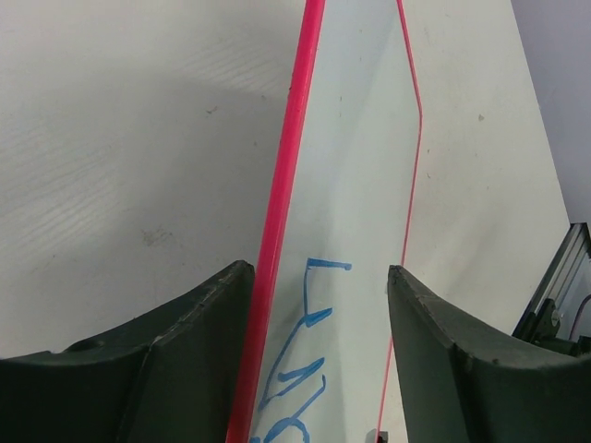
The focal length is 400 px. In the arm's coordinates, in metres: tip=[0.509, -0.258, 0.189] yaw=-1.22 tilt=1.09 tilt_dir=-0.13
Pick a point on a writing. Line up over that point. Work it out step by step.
Writing: pixel (292, 377)
Spot straight below the gripper: (308, 270)
Gap right in the picture ≈ -0.006 m
Gap up in the picture ≈ -0.039 m
Picture right, in the arm's axes = (cos(yaw), sin(yaw)) = (cos(-1.22), sin(-1.22)) = (0.344, -0.939)
Picture up, in the arm's axes = (-sin(yaw), cos(yaw)) = (0.939, 0.344)
Move = gap right × picture right + gap up × picture up = -0.006 × (0.344, -0.939) + (-0.039) × (0.939, 0.344) = (-0.039, -0.008) m
New position = tip + move = (0.509, -0.258) + (-0.039, -0.008) = (0.470, -0.266) m
Distance to move = √((-0.039)² + (-0.008)²) = 0.040 m
Lined up before moving (within 0.02 m)? 0.040 ≥ 0.02, so no
